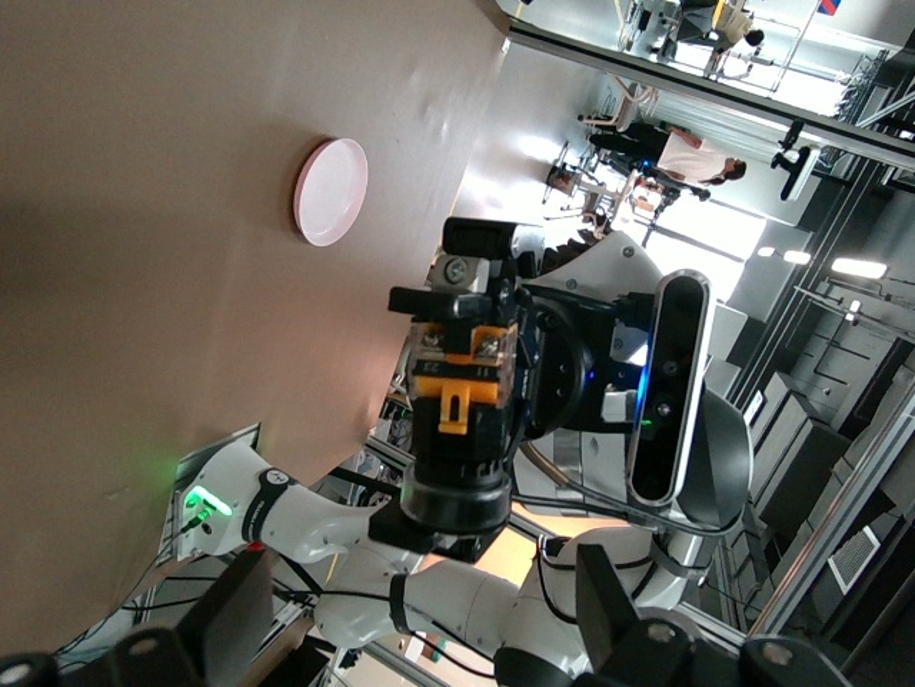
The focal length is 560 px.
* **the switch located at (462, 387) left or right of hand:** right
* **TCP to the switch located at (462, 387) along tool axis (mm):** 70
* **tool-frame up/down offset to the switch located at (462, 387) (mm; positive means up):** 41
